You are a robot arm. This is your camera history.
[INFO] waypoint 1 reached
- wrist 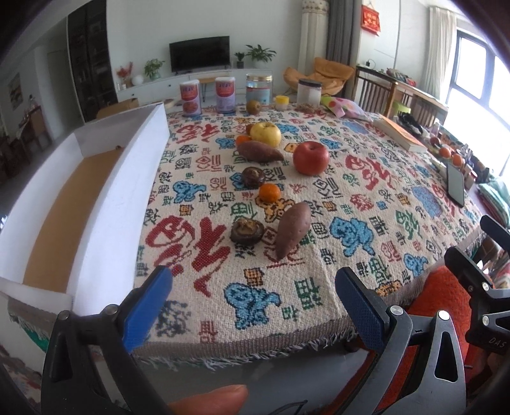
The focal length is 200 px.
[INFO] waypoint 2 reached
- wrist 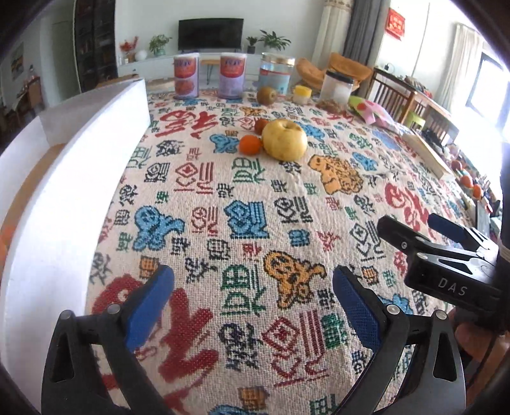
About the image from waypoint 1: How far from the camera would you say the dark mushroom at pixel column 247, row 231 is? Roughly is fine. approx. 24 centimetres
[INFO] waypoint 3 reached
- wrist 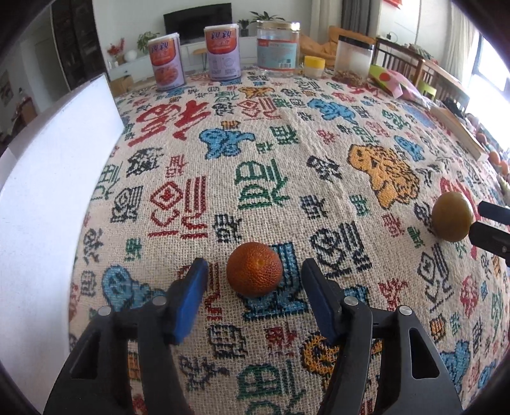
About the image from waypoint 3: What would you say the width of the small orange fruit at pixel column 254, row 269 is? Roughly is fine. approx. 3 centimetres
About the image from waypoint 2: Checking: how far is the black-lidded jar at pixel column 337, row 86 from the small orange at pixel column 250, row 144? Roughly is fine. approx. 37 centimetres
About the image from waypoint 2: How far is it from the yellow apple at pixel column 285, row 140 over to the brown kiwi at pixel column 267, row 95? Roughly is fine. approx. 23 centimetres
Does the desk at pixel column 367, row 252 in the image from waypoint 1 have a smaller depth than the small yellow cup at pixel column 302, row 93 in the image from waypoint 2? yes
